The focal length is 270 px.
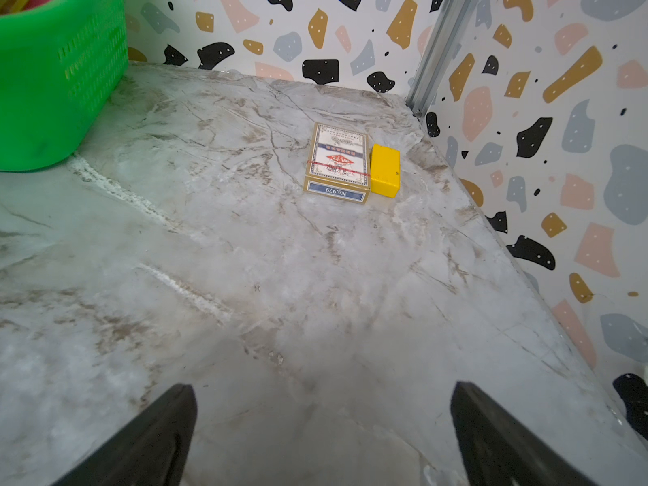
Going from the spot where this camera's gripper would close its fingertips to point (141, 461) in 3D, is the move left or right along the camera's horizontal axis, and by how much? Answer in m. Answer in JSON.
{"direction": "left", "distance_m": 0.048}

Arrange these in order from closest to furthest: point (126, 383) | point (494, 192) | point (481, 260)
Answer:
1. point (126, 383)
2. point (481, 260)
3. point (494, 192)

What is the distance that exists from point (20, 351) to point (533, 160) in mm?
437

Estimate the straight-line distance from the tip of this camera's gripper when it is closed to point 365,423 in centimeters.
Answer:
7.0

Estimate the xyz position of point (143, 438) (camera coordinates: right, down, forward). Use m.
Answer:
(-0.046, 0.047, 0.070)

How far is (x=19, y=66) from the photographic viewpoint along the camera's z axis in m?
0.153

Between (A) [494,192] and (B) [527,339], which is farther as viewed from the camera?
(A) [494,192]

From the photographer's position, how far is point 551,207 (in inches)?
11.10

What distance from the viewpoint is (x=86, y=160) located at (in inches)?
8.60

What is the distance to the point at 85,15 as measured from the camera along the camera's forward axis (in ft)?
0.556

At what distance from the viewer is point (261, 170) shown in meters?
0.253

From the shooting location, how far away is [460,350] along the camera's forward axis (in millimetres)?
185

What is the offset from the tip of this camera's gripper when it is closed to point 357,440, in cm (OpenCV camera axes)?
(1.6, 4.6, 4.7)

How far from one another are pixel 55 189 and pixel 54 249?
0.053 m

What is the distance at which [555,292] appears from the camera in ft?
0.919

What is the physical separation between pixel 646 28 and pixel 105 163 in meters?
0.445

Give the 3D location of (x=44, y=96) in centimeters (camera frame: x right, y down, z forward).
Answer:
(-17.8, -8.7, 17.4)

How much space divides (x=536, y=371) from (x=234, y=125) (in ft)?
1.080

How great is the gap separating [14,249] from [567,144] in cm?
45.1

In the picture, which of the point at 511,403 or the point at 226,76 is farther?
the point at 226,76

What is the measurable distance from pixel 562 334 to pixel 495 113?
0.830ft

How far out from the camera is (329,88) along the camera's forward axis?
1.280ft

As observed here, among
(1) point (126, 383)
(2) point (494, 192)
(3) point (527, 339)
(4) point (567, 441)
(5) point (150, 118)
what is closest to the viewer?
(1) point (126, 383)

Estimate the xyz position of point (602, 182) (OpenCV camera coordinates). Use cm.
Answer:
(25.1, -5.1, 24.3)

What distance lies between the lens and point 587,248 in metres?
0.254

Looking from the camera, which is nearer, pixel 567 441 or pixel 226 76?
pixel 567 441

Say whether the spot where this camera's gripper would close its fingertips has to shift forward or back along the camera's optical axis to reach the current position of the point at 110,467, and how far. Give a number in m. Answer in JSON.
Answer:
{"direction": "back", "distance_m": 0.035}
